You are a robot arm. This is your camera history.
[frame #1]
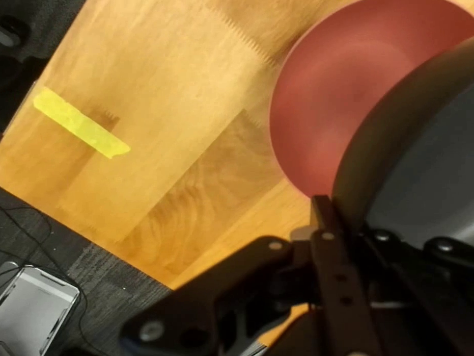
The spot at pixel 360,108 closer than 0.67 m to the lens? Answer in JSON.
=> {"estimate": true}
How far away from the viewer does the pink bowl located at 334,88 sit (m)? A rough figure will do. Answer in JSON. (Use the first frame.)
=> {"estimate_m": 0.31}
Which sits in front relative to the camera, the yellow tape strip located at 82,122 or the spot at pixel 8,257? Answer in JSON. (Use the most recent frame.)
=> {"estimate": "yellow tape strip located at 82,122"}
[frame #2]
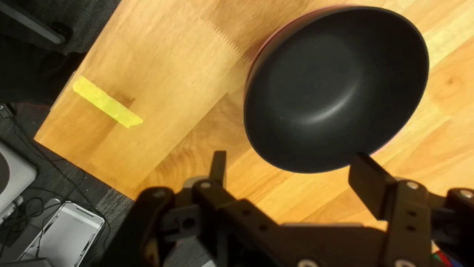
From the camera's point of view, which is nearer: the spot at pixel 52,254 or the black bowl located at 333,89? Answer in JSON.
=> {"estimate": "black bowl located at 333,89"}
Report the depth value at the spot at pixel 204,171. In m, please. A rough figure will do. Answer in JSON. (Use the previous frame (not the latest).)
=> {"estimate_m": 0.37}
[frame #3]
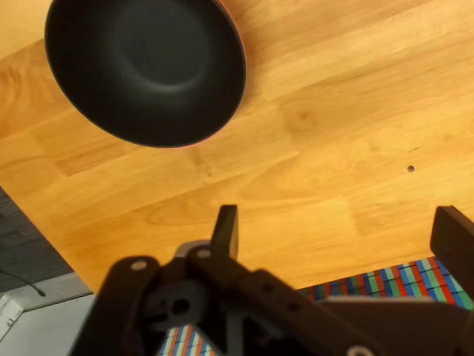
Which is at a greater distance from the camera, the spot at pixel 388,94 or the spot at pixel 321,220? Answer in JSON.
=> {"estimate": "spot at pixel 321,220"}
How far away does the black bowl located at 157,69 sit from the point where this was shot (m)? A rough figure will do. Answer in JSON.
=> {"estimate_m": 0.39}
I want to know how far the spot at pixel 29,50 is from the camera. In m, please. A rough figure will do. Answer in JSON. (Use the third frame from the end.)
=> {"estimate_m": 1.15}
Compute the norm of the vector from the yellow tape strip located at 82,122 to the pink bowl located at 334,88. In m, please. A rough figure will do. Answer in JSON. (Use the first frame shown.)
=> {"estimate_m": 0.23}
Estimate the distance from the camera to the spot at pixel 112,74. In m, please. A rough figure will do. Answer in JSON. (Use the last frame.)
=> {"estimate_m": 0.39}
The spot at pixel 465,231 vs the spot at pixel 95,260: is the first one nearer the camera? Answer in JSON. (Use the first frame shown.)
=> {"estimate": true}
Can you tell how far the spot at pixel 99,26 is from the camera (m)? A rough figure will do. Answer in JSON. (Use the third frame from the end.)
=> {"estimate_m": 0.32}
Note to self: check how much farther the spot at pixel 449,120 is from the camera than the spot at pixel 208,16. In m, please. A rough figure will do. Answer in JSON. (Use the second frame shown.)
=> {"estimate_m": 0.05}
